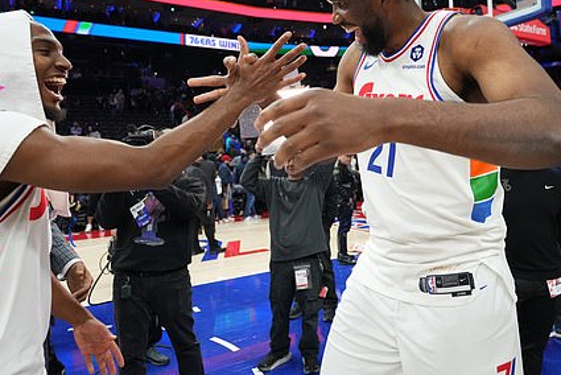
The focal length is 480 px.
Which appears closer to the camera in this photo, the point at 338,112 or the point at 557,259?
the point at 338,112

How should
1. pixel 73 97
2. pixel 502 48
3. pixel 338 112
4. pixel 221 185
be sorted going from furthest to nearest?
pixel 73 97, pixel 221 185, pixel 502 48, pixel 338 112

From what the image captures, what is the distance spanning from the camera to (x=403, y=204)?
5.35 ft

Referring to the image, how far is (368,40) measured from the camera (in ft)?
5.64

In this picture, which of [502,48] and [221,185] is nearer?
[502,48]

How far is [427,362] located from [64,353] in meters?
3.87

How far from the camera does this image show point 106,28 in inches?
754

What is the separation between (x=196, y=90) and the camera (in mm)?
22541

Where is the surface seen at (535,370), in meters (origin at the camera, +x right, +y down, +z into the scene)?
(1.56, 1.11, 2.99)

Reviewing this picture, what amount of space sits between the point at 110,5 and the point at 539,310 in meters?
22.5

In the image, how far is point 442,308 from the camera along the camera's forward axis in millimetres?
1539

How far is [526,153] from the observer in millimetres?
965

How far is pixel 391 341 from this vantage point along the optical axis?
1632 mm

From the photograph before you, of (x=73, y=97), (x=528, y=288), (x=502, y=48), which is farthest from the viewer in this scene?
(x=73, y=97)

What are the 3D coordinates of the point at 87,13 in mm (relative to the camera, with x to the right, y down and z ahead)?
(-8289, -7473, 20117)

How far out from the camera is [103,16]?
66.8ft

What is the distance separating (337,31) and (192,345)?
26.0 m

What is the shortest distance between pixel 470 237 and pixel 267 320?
387 centimetres

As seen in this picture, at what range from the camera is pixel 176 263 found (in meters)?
3.24

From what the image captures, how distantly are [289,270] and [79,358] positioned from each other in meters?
2.02

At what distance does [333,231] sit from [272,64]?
8888 mm

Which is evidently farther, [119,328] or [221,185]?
[221,185]

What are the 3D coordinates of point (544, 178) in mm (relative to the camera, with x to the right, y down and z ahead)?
(1679, -57, 3031)
